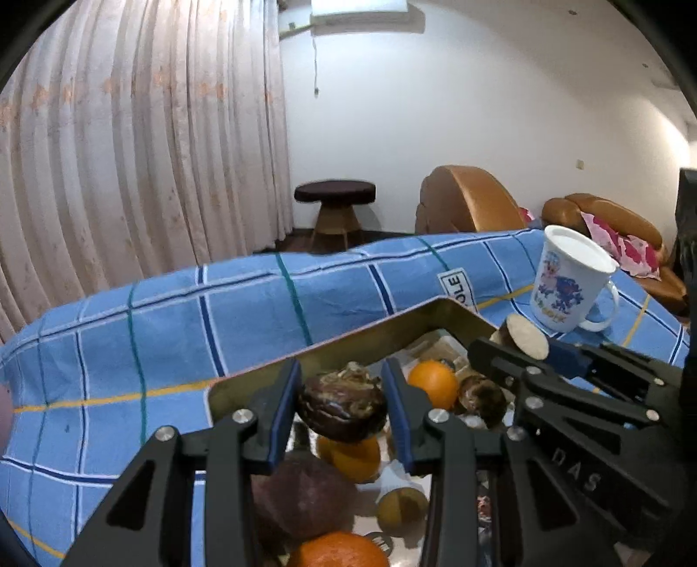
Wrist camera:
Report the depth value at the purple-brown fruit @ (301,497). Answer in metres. 0.085 m.
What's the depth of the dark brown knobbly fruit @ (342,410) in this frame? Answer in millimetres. 92 mm.
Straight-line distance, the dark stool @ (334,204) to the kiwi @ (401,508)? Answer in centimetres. 189.0 cm.
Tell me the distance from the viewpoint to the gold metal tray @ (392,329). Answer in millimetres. 199 mm.
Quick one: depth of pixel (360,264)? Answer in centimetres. 24.1 cm.
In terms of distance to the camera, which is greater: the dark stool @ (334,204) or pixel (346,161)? Pixel (346,161).
